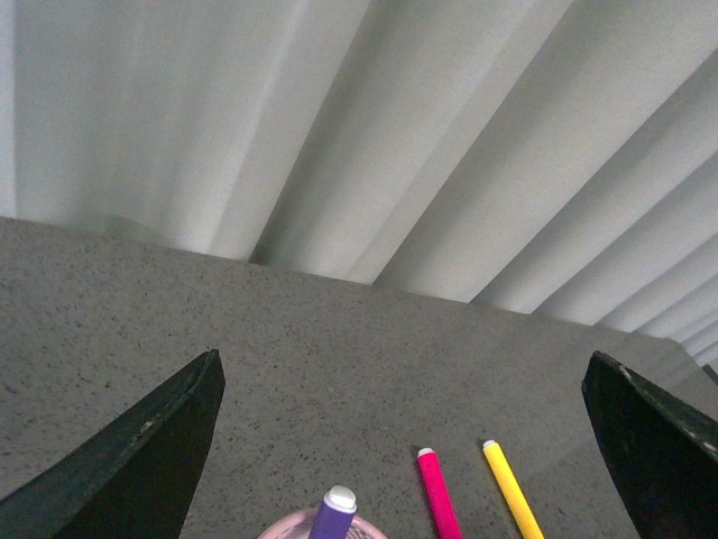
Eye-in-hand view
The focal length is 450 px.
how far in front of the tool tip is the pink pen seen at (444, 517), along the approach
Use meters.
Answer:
0.128
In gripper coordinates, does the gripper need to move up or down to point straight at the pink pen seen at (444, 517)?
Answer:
down
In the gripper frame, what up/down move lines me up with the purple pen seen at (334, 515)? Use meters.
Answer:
down 0.113
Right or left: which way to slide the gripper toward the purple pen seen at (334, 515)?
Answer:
left
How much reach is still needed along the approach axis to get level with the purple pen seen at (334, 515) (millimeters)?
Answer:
35
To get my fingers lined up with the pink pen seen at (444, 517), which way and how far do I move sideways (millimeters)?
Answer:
right 58
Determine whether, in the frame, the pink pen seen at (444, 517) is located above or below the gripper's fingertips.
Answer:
below
